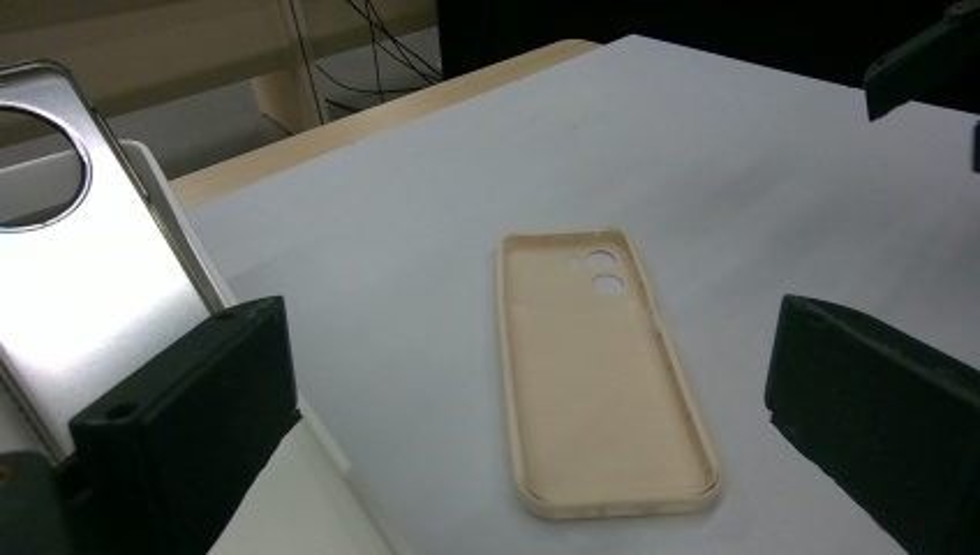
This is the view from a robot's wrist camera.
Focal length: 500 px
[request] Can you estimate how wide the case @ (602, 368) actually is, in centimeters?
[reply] 8.4 cm
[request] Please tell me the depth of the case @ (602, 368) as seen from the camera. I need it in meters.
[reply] 0.245 m
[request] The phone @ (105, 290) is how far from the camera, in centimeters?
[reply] 21.9 cm
